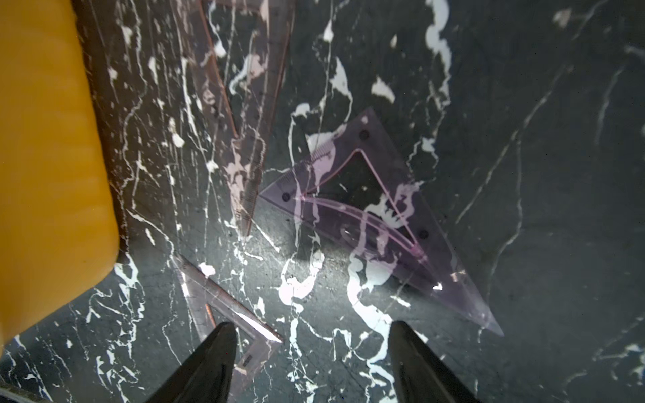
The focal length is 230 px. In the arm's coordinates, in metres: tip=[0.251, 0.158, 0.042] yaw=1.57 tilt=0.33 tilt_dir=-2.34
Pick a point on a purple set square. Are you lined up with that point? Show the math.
Purple set square: at (366, 222)
Spot straight below the gripper: (328, 288)
Error right in the image ≈ 0.018 m
Error up in the image ≈ 0.037 m
Image right, in the arm's axes = (cos(yaw), sin(yaw)) = (cos(1.57), sin(1.57)) = (0.001, 1.000)
Image up, in the arm's axes = (-sin(yaw), cos(yaw)) = (-1.000, 0.001)
Move = error right × image right + error up × image up = 0.018 × (0.001, 1.000) + 0.037 × (-1.000, 0.001) = (-0.037, 0.018) m
Goal = tip + move = (0.251, 0.158) + (-0.037, 0.018) = (0.214, 0.176) m
Length of the move = √((-0.037)² + 0.018²) = 0.041 m
Lined up (within 0.02 m)? 0.041 ≥ 0.02, so no
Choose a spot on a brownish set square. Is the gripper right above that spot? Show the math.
Brownish set square: at (244, 115)
Spot straight below the gripper: (328, 288)
Error right in the image ≈ -0.043 m
Error up in the image ≈ 0.084 m
Image right, in the arm's axes = (cos(yaw), sin(yaw)) = (cos(1.57), sin(1.57)) = (0.001, 1.000)
Image up, in the arm's axes = (-sin(yaw), cos(yaw)) = (-1.000, 0.001)
Move = error right × image right + error up × image up = -0.043 × (0.001, 1.000) + 0.084 × (-1.000, 0.001) = (-0.084, -0.043) m
Goal = tip + move = (0.251, 0.158) + (-0.084, -0.043) = (0.167, 0.115) m
Length of the move = √((-0.084)² + (-0.043)²) = 0.094 m
Lined up (within 0.02 m)? 0.094 ≥ 0.02, so no
